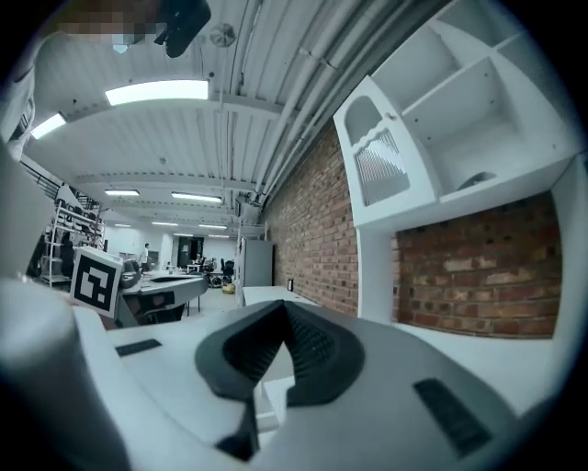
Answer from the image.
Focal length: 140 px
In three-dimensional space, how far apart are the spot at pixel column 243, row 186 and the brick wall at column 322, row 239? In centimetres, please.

250.1 centimetres.

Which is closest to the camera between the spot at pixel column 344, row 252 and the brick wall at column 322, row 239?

The spot at pixel column 344, row 252.

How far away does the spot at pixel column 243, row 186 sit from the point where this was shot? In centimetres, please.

300.5 centimetres.

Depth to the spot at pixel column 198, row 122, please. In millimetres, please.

1433 millimetres.

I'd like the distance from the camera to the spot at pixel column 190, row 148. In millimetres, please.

1867 millimetres.

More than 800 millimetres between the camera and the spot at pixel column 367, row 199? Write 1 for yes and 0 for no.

0

